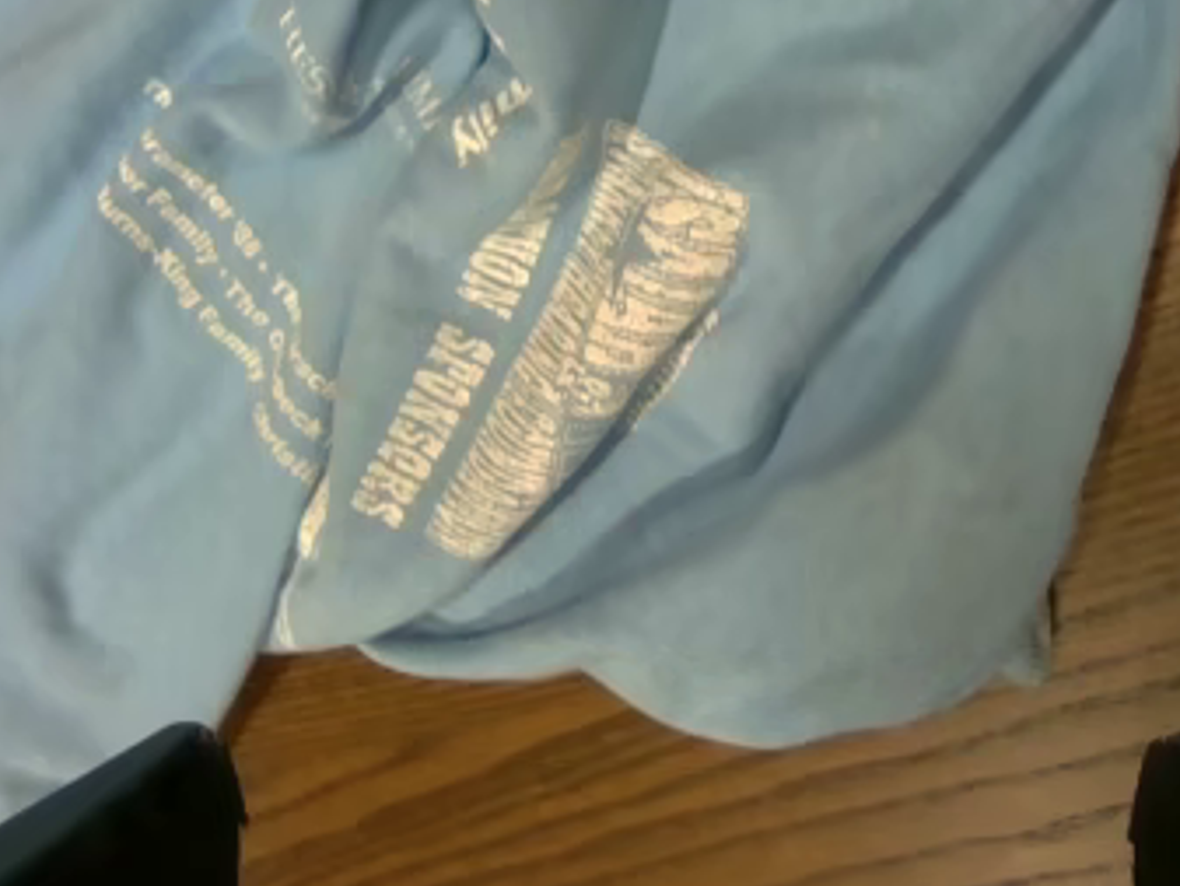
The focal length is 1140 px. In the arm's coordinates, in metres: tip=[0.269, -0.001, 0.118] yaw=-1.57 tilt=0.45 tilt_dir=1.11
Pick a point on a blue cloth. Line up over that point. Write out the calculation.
Blue cloth: at (379, 215)
Going straight down, the gripper lands at: (934, 454)
Error right in the picture ≈ -0.115 m
Error up in the picture ≈ 0.033 m
Picture right, in the arm's axes = (cos(yaw), sin(yaw)) = (cos(-1.57), sin(-1.57)) = (0.001, -1.000)
Picture up, in the arm's axes = (-sin(yaw), cos(yaw)) = (1.000, 0.001)
Move = error right · picture right + error up · picture up = -0.115 · (0.001, -1.000) + 0.033 · (1.000, 0.001) = (0.033, 0.115) m
New position = tip + move = (0.269, -0.001) + (0.033, 0.115) = (0.302, 0.114) m
Distance to move = √(0.033² + 0.115²) = 0.120 m
Lined up to begin with (within 0.02 m)? 0.120 ≥ 0.02, so no
